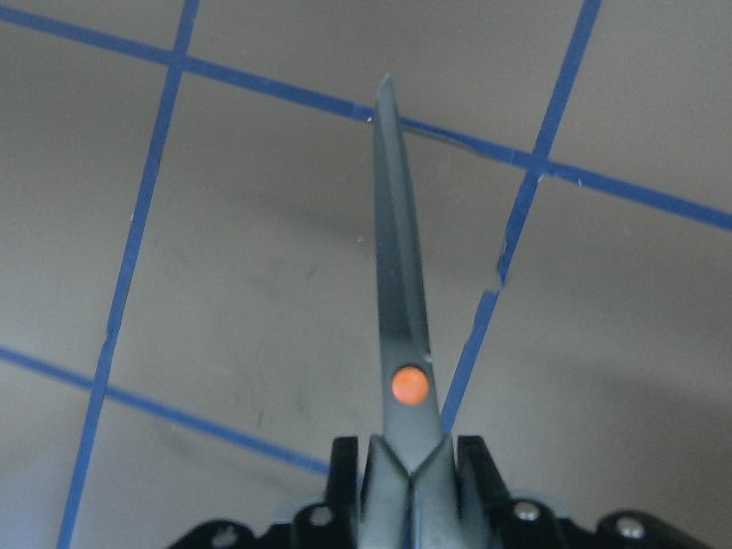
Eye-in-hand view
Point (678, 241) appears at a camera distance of 31.9 cm.
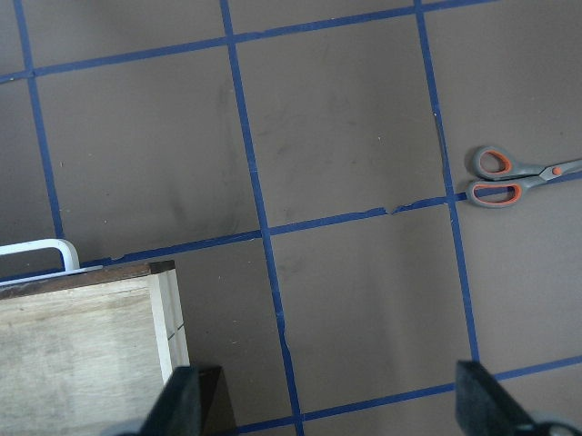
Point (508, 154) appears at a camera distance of 53.3 cm.
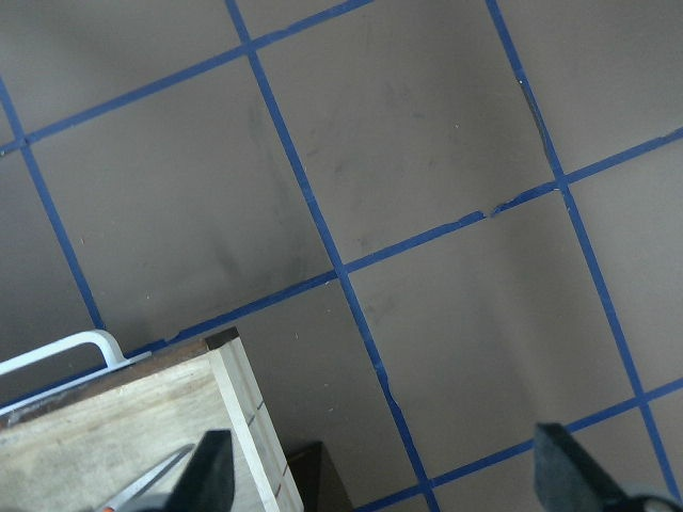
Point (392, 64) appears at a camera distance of 48.5 cm.
